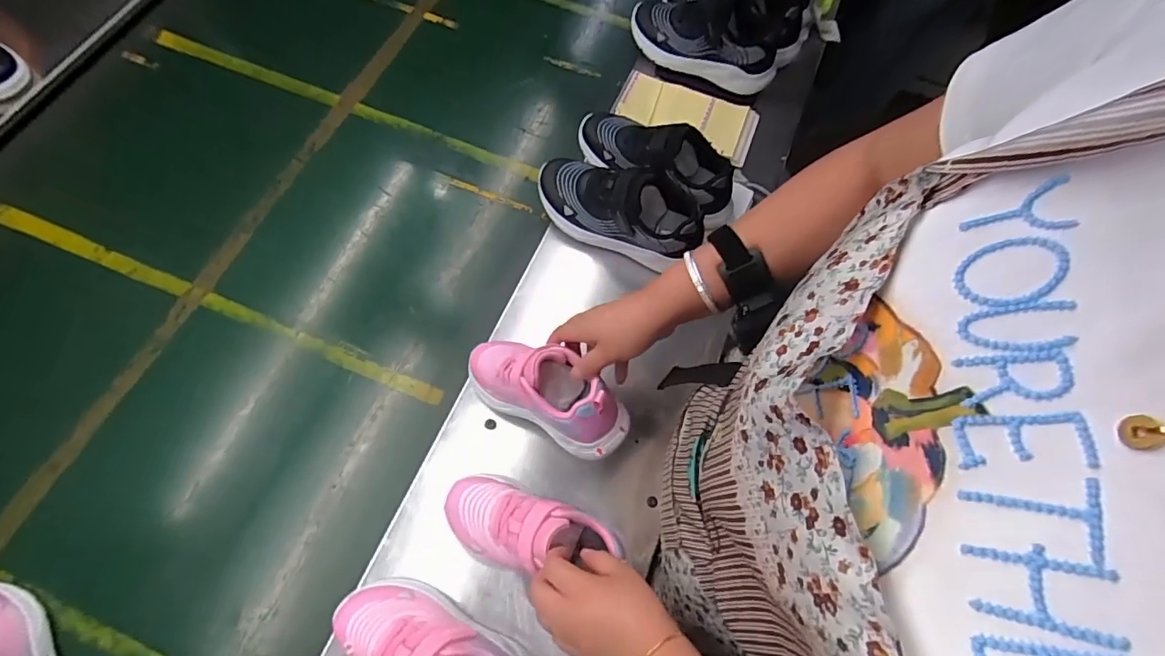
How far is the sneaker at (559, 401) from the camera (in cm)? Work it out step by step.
Opposite edges: (475, 347), (628, 433)
Physical size across the view ≈ 17.7 cm
Size in the image = √((628 − 475)² + (433 − 347)²) = 176 px
Focal length ≈ 520 px
Distance from the camera = focal length × physical size / size in the image = 520 × 17.7 / 176 = 52.3 cm
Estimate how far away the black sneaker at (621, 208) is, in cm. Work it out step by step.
Opposite edges: (539, 173), (703, 239)
Physical size across the view ≈ 22.3 cm
Size in the image = √((703 − 539)² + (239 − 173)²) = 177 px
Distance from the camera = focal length × physical size / size in the image = 520 × 22.3 / 177 = 65.5 cm
